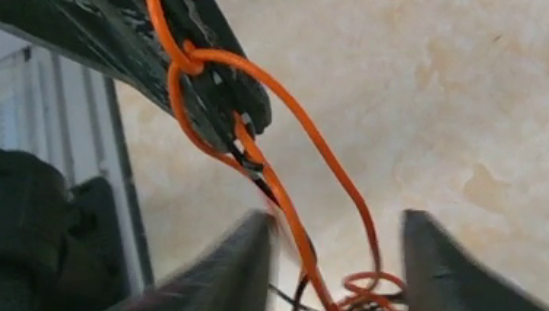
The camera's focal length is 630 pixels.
In this photo, of the surface at x=83, y=247 and the surface at x=326, y=12, the one closer to the camera is the surface at x=83, y=247.
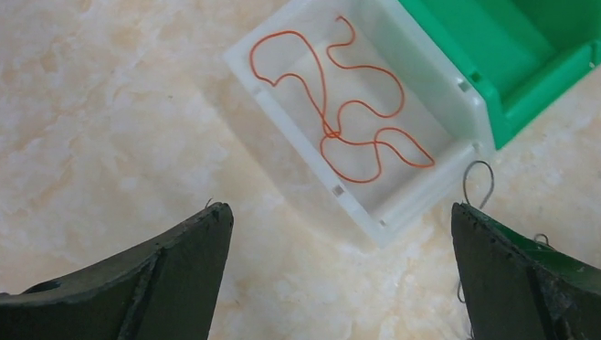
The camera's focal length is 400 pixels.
In this photo, of the surface at x=391, y=4 and the surface at x=424, y=268, the one closer to the camera is the surface at x=391, y=4.
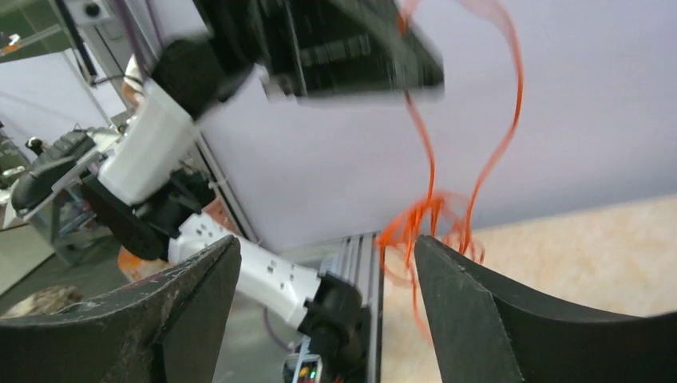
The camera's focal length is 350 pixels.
In this photo, of the surface at x=192, y=341 and the surface at x=33, y=74, the one closer to the camera is the surface at x=192, y=341.
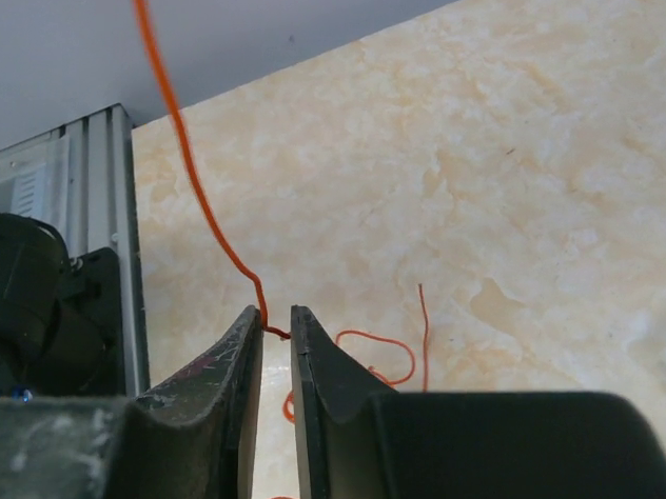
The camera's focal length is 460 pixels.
In this photo, of the surface at x=71, y=315 and the surface at x=112, y=56, the one closer to the camera is the surface at x=71, y=315.
